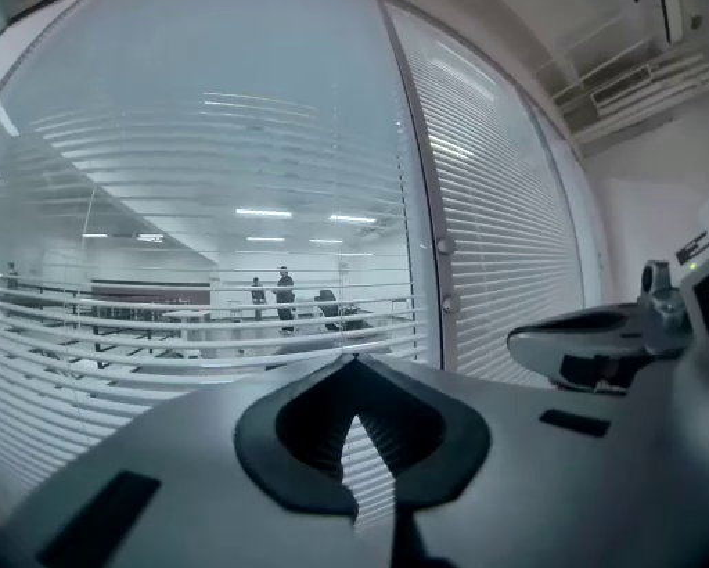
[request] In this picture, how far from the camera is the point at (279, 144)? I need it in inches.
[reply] 10.4 in
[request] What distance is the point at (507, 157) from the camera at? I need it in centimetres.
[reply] 53.0 cm
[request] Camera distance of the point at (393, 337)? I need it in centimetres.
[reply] 31.8 cm
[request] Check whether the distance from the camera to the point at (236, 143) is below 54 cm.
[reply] yes
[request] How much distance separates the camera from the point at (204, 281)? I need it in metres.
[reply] 0.229 m
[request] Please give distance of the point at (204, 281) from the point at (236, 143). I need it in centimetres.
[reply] 20.2 cm
